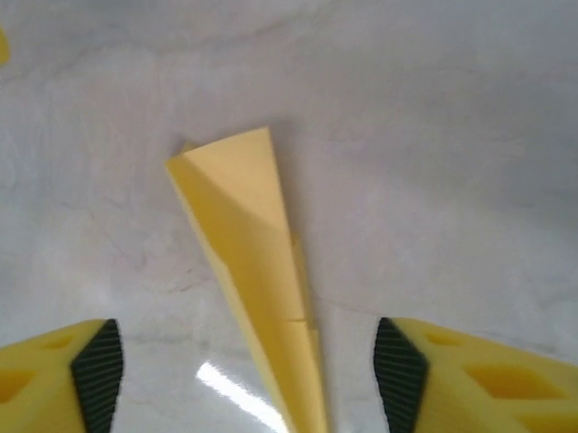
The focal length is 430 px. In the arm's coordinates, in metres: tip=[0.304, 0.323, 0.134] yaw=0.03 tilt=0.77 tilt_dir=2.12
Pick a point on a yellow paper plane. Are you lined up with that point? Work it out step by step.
Yellow paper plane: at (225, 179)
Spot straight below the gripper: (363, 297)
Gap right in the picture ≈ -0.068 m
Gap up in the picture ≈ 0.062 m
Picture right, in the arm's axes = (cos(yaw), sin(yaw)) = (cos(0.03), sin(0.03)) = (1.000, 0.030)
Picture up, in the arm's axes = (-sin(yaw), cos(yaw)) = (-0.030, 1.000)
Move = gap right × picture right + gap up × picture up = -0.068 × (1.000, 0.030) + 0.062 × (-0.030, 1.000) = (-0.070, 0.060) m
Goal = tip + move = (0.304, 0.323) + (-0.070, 0.060) = (0.234, 0.383) m
Distance to move = √((-0.070)² + 0.060²) = 0.092 m
Lined up (within 0.02 m)? 0.092 ≥ 0.02, so no
